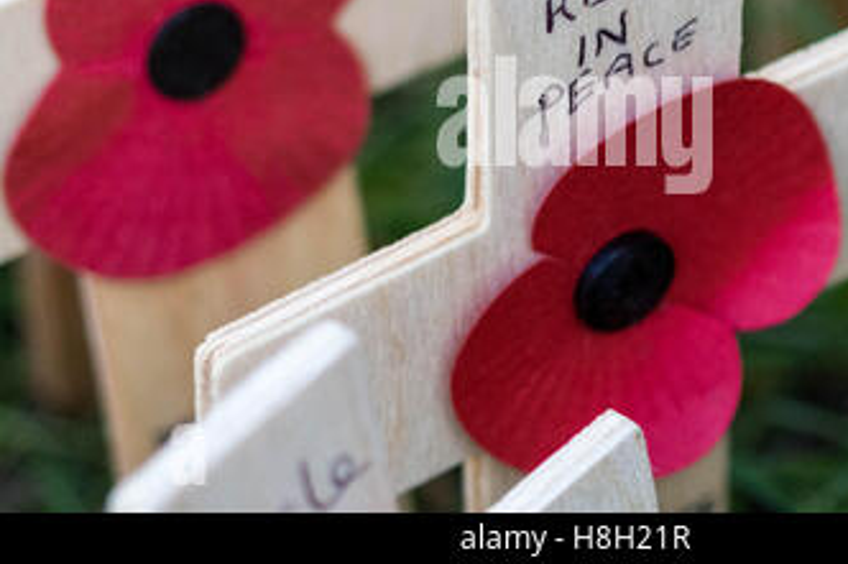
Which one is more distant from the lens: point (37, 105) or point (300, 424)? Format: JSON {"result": "point (37, 105)"}
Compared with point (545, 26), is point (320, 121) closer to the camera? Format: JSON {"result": false}
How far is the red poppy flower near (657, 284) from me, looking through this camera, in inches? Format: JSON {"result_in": 8.8}
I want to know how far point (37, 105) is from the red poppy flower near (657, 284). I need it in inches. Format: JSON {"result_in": 1.9}
